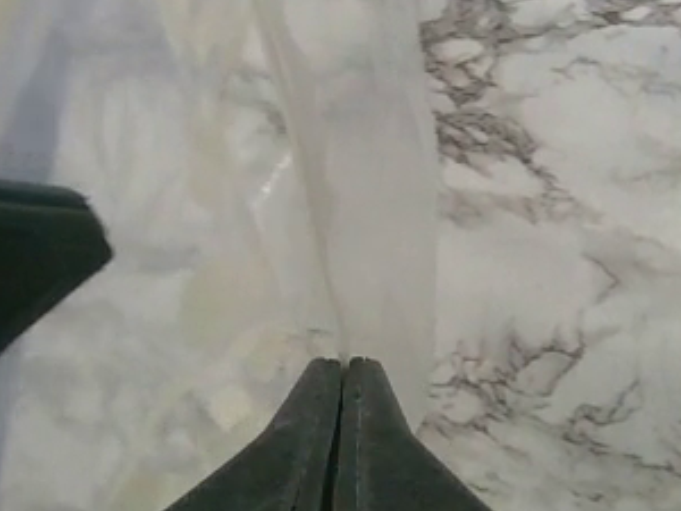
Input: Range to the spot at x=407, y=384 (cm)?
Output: ~36 centimetres
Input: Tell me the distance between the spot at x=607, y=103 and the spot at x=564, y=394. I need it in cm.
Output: ~11 centimetres
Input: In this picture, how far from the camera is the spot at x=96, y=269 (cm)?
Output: ~19 centimetres
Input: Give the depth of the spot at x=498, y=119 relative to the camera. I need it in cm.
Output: ~35 centimetres
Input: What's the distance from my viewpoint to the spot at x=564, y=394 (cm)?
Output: ~32 centimetres
